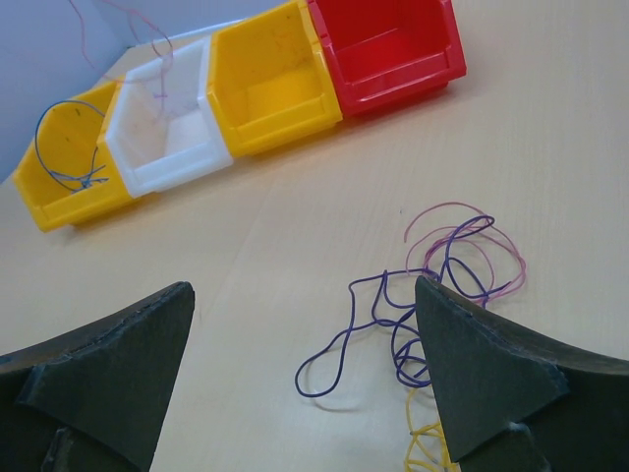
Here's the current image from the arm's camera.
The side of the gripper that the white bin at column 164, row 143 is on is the left.
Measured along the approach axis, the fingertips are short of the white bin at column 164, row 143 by thirteen inches.
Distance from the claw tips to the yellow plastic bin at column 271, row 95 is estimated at sixteen inches.
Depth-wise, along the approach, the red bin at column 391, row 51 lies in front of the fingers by fifteen inches.
